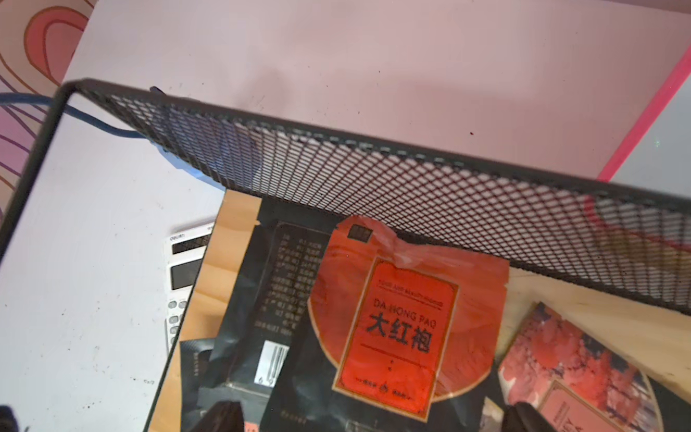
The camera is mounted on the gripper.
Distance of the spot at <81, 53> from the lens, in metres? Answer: That's 0.478m.
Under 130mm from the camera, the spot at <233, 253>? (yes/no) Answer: no
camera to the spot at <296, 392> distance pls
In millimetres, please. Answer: Around 136mm.
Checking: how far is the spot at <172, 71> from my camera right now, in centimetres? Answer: I'd say 44.0cm.
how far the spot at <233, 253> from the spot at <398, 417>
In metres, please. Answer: Just about 0.108m.
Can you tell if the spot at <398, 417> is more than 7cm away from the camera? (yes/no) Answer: yes
